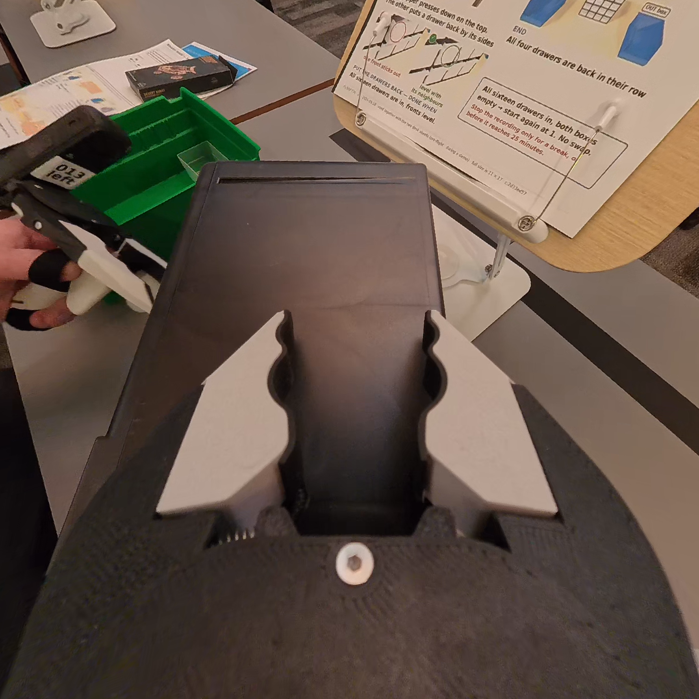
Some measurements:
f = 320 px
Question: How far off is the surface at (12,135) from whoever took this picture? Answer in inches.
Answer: ~21.1 inches

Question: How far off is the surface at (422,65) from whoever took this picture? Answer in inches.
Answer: ~11.1 inches

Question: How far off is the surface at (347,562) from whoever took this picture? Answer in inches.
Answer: ~2.0 inches

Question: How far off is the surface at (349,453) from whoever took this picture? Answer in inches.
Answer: ~5.1 inches

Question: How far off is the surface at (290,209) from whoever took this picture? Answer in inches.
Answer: ~7.9 inches

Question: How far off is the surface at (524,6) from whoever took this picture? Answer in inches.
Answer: ~9.2 inches

